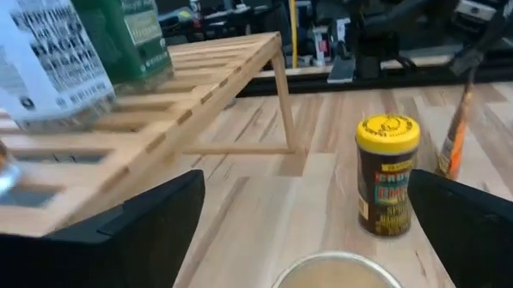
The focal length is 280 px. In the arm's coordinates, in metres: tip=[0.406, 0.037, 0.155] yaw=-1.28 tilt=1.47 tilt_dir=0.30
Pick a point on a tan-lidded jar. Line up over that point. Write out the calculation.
Tan-lidded jar: at (335, 273)
Where the gripper would land: (314, 264)
Error right in the picture ≈ 0.009 m
Error up in the picture ≈ -0.001 m
Picture right, in the arm's axes = (cos(yaw), sin(yaw)) = (cos(-1.28), sin(-1.28)) = (0.287, -0.958)
Picture up, in the arm's axes = (-sin(yaw), cos(yaw)) = (0.958, 0.287)
Move = error right × picture right + error up × picture up = 0.009 × (0.287, -0.958) + (-0.001) × (0.958, 0.287) = (0.002, -0.009) m
Goal = tip + move = (0.406, 0.037) + (0.002, -0.009) = (0.408, 0.028) m
Length of the move = √(0.002² + (-0.009)²) = 0.009 m
Lined up before the move (within 0.02 m)? 0.009 < 0.02, so yes
